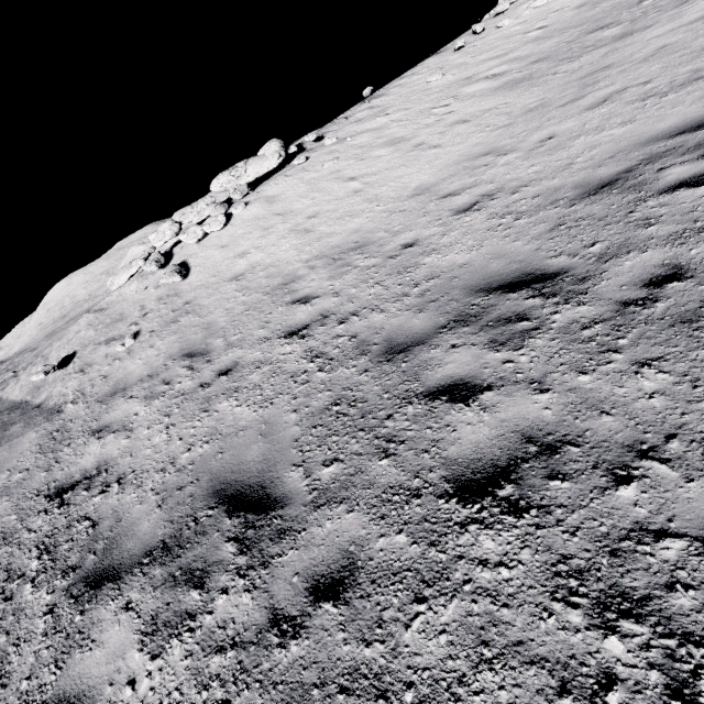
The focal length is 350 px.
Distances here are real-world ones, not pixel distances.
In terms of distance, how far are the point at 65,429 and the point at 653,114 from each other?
12135 mm

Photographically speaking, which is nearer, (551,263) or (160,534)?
(160,534)

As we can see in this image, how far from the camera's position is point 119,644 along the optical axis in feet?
9.68

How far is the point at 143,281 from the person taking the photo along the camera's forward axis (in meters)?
11.6

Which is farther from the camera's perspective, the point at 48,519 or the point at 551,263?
the point at 48,519

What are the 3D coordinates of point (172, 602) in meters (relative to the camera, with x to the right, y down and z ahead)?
(-1.55, 2.16, 3.03)

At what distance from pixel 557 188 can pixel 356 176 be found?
6.43 meters

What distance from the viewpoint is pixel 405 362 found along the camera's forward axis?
428cm

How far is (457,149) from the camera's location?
31.8 feet

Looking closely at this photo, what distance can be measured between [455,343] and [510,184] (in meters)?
4.62

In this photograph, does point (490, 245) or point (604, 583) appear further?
point (490, 245)

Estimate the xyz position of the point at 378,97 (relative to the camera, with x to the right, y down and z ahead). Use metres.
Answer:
(1.28, -12.08, 16.70)

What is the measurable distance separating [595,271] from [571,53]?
11.9m

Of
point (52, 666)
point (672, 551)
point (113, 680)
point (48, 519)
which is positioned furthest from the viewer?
point (48, 519)

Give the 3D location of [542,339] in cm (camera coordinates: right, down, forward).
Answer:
(195, -13, 359)

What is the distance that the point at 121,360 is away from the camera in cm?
796

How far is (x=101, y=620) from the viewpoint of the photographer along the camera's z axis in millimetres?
3209

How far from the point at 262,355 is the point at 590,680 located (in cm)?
517

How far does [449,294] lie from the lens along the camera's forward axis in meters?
5.09

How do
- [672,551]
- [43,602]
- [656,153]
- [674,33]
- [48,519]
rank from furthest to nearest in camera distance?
[674,33] > [656,153] > [48,519] > [43,602] > [672,551]

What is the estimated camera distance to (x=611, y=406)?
271 cm

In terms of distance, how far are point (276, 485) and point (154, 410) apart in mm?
3398

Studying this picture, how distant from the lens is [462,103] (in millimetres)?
11688
